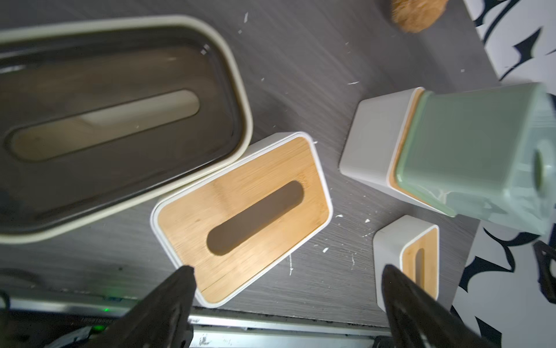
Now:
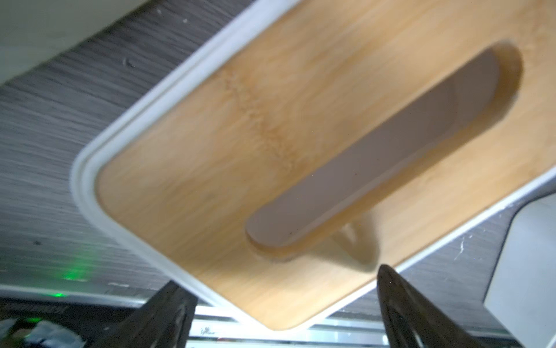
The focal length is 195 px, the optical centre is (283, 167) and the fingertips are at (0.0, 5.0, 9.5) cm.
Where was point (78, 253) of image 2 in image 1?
[140, 275]
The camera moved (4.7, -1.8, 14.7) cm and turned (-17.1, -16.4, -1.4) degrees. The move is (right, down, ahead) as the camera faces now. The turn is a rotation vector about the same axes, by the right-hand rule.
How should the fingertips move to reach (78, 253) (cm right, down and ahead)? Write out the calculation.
Same point in image 1: (140, 275)
Lens distortion: small
Corrected for the turn = (140, 275) rotated by (17.1, 16.4, 1.4) degrees = (220, 197)
Parallax in x = 220 − 78 = 142 px
Pixels from centre = 220 − 283 = -63 px
Depth = (focal length × move right − pixels from centre × move ahead) ÷ parallax = (195 × 4.7 − (-63) × 14.7) ÷ 142 = (916.5 − (-926.1)) ÷ 142 = 1842.6 ÷ 142 = 13.0 cm
Right of the camera ≈ -13.8 cm
Down from the camera ≈ 5.4 cm
From the fingertips = (right, down, depth) − fingertips = (-13.8, 5.4, 13.0) − (0.0, 5.0, 9.5) = (-13.8, 0.4, 3.5) cm
If I closed now, would that point be between the fingertips? no
